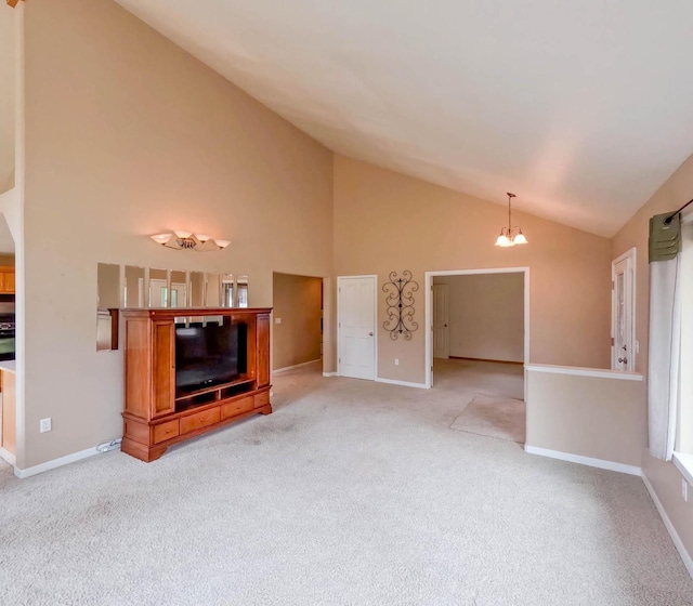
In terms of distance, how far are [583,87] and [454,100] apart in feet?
2.91

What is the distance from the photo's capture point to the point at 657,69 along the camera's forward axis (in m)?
1.39

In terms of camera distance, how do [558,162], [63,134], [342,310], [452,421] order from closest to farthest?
[558,162], [63,134], [452,421], [342,310]

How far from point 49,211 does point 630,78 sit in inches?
165

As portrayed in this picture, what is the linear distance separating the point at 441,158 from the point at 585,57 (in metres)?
2.55

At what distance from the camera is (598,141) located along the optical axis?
214 centimetres

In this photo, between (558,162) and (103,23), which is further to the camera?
(103,23)

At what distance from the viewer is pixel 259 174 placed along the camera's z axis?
17.5 feet

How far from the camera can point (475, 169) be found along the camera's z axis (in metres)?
3.83

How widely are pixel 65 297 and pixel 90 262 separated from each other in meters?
0.40

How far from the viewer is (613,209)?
342cm

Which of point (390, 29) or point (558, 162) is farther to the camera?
point (558, 162)

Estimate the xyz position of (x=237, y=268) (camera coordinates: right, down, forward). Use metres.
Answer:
(-1.54, -0.48, 4.99)

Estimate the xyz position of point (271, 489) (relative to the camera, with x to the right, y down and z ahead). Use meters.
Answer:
(-0.59, 1.47, 2.77)

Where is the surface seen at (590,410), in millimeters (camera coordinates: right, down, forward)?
(2238, 988, 3229)

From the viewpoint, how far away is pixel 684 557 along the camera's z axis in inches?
78.1

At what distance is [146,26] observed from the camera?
3.87 metres

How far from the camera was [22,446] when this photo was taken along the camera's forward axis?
299 centimetres

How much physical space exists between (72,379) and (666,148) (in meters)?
4.85

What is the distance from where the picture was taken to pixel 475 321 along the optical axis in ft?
29.6

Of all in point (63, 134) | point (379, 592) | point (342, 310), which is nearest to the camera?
point (379, 592)

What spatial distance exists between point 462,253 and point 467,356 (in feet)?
13.9

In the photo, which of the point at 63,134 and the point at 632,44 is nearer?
the point at 632,44
